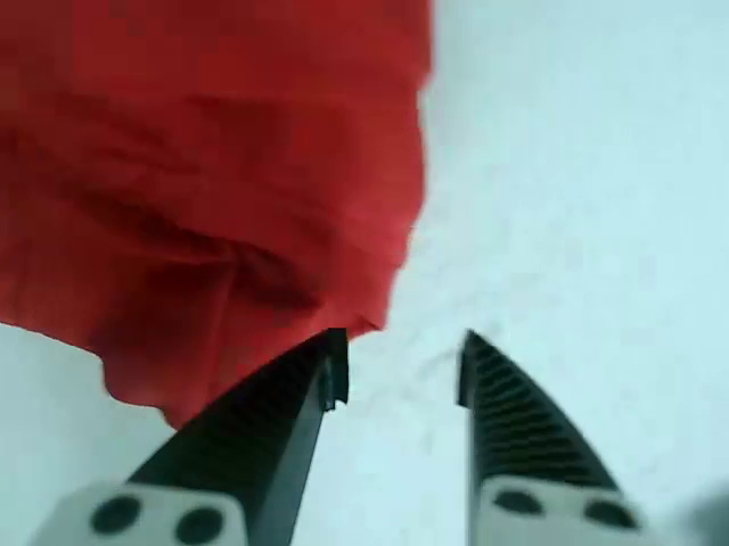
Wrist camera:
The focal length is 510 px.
Prompt: camera to pixel [710, 116] distance pls
Response: Approximately 159 mm.

Prompt: camera to pixel [668, 523] distance pls
Response: Approximately 218 mm.

Prompt: Is it pixel [403, 151] or pixel [333, 503] that's farther from the camera?
Response: Pixel [333, 503].

